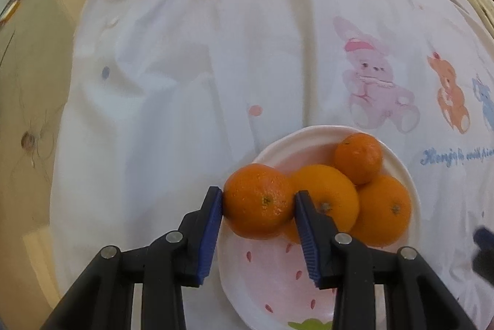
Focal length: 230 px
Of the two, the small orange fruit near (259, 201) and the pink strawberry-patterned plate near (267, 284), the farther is the pink strawberry-patterned plate.
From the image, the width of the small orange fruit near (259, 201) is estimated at 3.6 centimeters.
